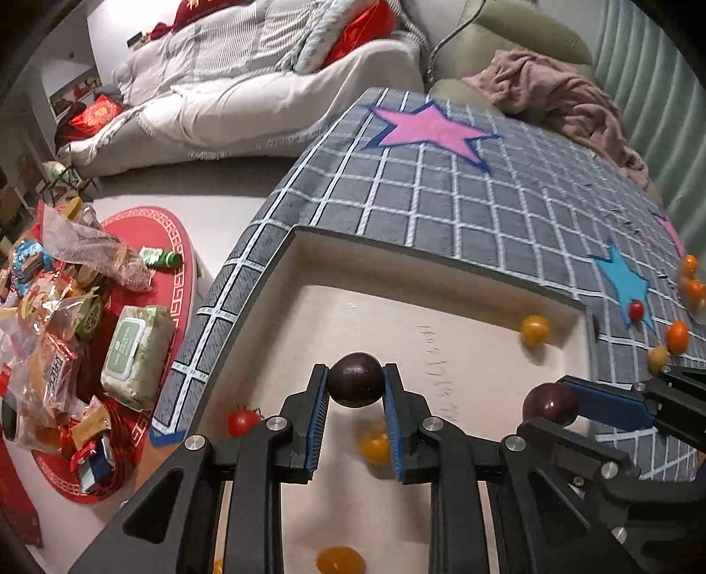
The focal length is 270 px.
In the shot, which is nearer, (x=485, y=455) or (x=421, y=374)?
(x=485, y=455)

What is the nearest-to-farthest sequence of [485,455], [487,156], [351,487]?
[485,455] → [351,487] → [487,156]

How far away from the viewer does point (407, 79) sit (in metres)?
0.59

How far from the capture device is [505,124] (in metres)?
0.35

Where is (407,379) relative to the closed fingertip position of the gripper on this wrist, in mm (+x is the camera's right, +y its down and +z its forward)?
(29, 9, 18)

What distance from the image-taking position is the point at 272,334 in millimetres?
161

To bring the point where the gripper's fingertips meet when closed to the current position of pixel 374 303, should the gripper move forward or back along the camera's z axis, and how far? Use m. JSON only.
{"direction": "forward", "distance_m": 0.043}

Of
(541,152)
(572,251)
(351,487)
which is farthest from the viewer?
(541,152)

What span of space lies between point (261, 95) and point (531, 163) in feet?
2.99

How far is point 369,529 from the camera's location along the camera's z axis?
105 mm

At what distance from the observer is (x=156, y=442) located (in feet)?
0.39

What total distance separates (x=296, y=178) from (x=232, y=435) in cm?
22.0

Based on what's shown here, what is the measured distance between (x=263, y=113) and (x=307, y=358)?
38.56 inches

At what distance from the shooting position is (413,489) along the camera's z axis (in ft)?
0.38

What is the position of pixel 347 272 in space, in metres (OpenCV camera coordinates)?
(-0.005, -0.019, 0.176)

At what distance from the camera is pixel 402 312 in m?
0.17

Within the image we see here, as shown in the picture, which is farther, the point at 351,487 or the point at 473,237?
the point at 473,237

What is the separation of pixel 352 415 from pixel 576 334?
157 millimetres

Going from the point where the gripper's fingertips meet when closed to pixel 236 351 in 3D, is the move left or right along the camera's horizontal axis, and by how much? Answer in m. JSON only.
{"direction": "left", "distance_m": 0.063}

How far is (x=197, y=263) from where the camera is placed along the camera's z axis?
47.7 centimetres

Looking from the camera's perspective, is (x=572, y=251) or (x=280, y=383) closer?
(x=280, y=383)

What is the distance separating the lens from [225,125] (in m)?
0.82

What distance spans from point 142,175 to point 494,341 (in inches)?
80.82

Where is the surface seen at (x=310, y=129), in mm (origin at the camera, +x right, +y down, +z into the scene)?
(-156, -597, 795)

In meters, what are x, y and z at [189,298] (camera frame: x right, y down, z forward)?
(-0.285, -0.007, 0.406)

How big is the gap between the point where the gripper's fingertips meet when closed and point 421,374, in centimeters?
4.3
